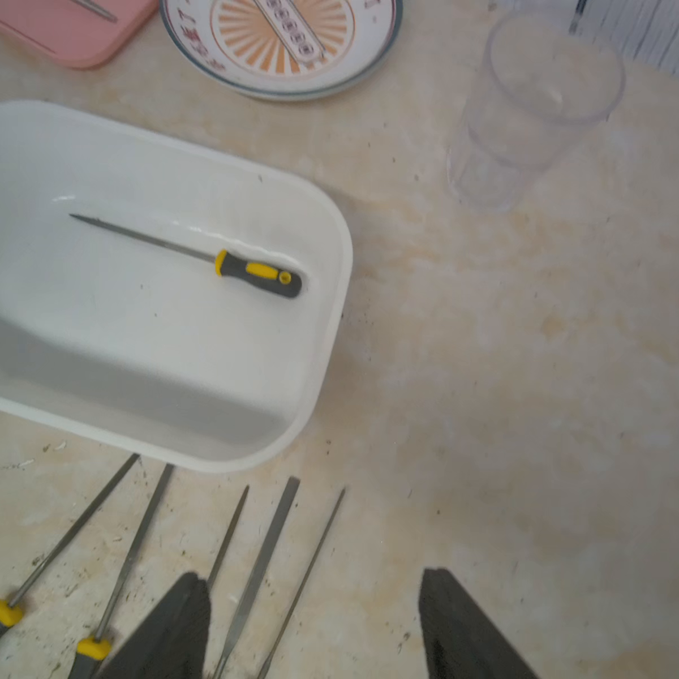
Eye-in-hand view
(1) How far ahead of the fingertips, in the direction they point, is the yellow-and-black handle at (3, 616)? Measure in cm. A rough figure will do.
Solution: 6cm
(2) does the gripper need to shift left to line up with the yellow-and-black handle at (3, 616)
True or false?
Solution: True
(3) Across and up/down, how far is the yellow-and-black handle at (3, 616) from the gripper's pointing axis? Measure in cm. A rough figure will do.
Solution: 17cm left, then 12cm down
